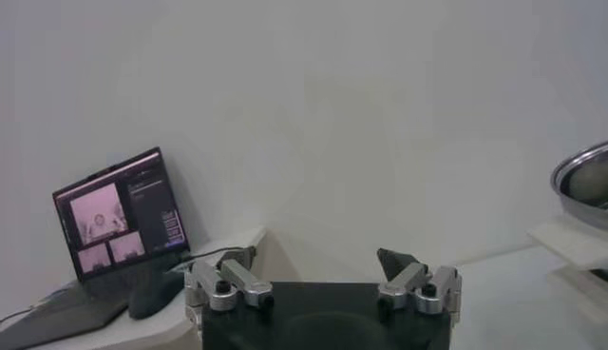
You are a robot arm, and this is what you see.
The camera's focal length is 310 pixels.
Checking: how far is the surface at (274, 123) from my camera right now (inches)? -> The surface at (274, 123) sits about 26.9 inches away.
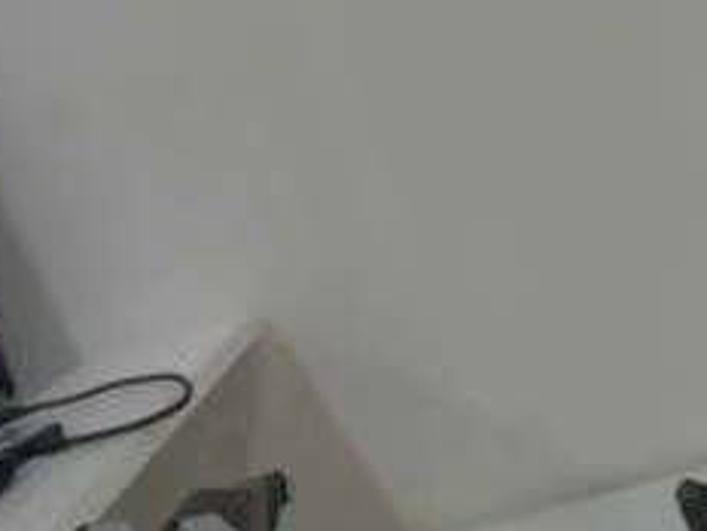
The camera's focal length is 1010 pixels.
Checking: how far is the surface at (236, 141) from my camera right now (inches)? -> The surface at (236, 141) sits about 28.1 inches away.
